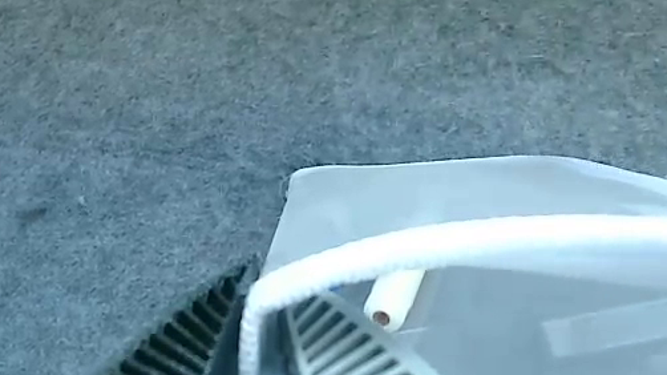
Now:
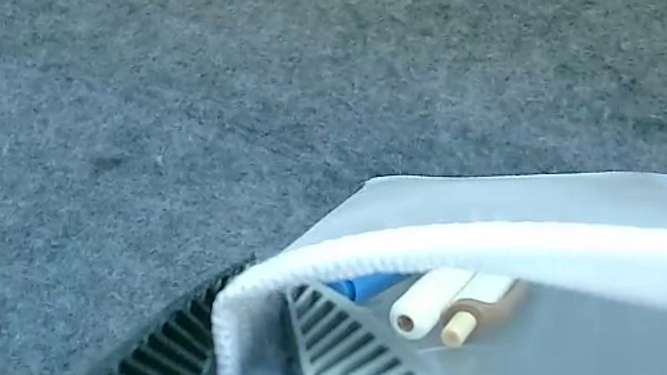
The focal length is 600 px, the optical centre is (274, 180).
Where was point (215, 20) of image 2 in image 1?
[111, 54]
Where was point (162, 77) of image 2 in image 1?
[70, 120]
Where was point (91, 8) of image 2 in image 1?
out of view
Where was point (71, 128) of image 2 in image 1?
out of view
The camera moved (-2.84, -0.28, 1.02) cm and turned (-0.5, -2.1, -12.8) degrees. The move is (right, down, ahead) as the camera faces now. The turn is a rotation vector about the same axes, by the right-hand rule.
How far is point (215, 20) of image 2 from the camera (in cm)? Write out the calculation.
Match in image 1: (111, 54)
Lens distortion: small
Corrected for the turn = (111, 54) rotated by (0.5, 2.1, 12.8) degrees = (166, 19)
Shift in x = 166 - 215 = -49 px
Pixels from centre = 166 - 274 = -108 px
Depth = (focal length * move right - pixels from centre * move ahead) / shift = (600 * (-2.84) - (-108) * 1.02) / (-49) = (-1704 - (-110.16)) / (-49) = -1593.84 / (-49) = 32.5 cm
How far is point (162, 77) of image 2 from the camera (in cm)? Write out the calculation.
Match in image 1: (70, 120)
Lens distortion: small
Corrected for the turn = (70, 120) rotated by (0.5, 2.1, 12.8) degrees = (112, 75)
Shift in x = 112 - 162 = -50 px
Pixels from centre = 112 - 274 = -162 px
Depth = (focal length * move right - pixels from centre * move ahead) / shift = (600 * (-2.84) - (-162) * 1.02) / (-50) = (-1704 - (-165.24)) / (-50) = -1538.76 / (-50) = 30.8 cm
